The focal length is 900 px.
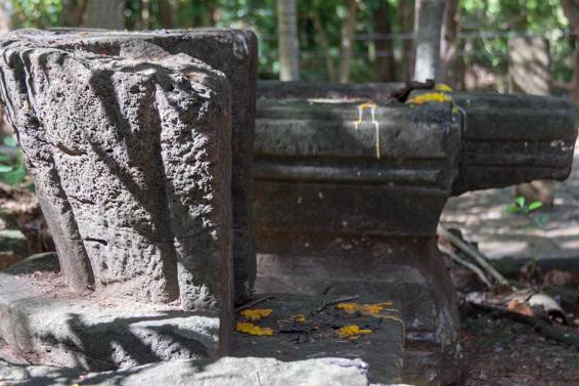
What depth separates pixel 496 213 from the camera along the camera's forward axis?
7.36 m

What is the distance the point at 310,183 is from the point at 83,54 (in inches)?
51.6

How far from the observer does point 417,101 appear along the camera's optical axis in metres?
3.55

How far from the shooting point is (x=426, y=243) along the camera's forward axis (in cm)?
361

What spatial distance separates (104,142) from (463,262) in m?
3.16

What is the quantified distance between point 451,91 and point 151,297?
6.75 ft

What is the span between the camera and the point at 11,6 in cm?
913

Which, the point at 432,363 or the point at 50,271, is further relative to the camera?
the point at 432,363

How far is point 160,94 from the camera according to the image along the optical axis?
2.23 meters

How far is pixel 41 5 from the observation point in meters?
9.46

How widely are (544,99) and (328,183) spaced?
0.97 meters

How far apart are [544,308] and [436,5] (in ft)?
5.78

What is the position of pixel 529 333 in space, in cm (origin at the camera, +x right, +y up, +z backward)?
(117, -68, -440)

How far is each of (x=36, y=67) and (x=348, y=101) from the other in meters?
1.96

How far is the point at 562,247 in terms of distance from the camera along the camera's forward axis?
590cm

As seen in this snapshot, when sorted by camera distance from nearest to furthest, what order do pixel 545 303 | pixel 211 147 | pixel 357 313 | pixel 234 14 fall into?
pixel 211 147
pixel 357 313
pixel 545 303
pixel 234 14

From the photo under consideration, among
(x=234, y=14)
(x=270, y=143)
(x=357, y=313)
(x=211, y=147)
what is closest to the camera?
(x=211, y=147)

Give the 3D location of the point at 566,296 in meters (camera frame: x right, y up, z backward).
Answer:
(1.50, -0.56, -4.90)

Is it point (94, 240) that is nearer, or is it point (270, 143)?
point (94, 240)

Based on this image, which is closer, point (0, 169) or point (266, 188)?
point (266, 188)

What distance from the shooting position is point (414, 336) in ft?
11.5

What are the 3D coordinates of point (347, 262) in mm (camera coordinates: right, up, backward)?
(233, -280, -3618)

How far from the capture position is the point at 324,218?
354 cm
